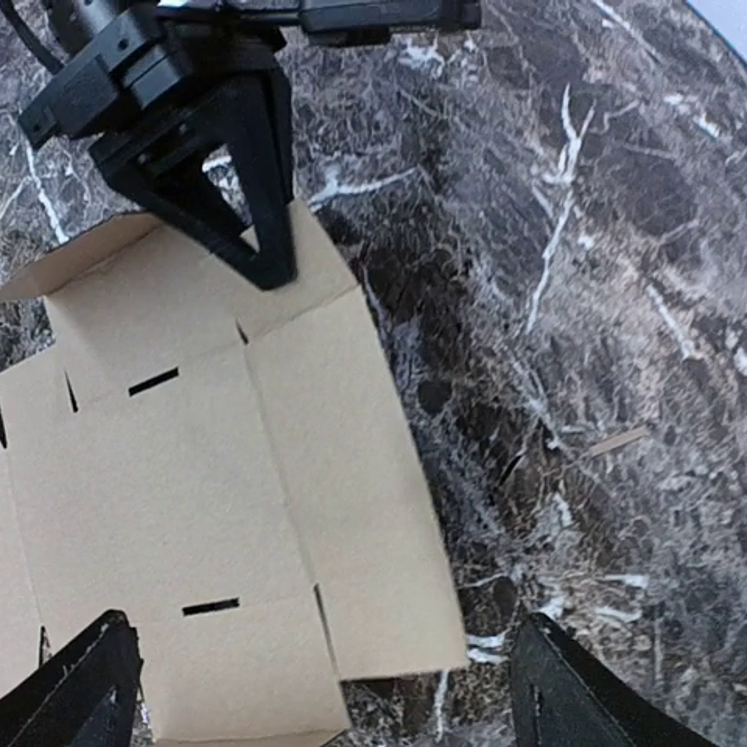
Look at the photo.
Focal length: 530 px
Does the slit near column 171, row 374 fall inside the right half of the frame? no
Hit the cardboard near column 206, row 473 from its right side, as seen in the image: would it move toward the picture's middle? no
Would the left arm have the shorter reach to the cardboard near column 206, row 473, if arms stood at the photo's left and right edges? yes
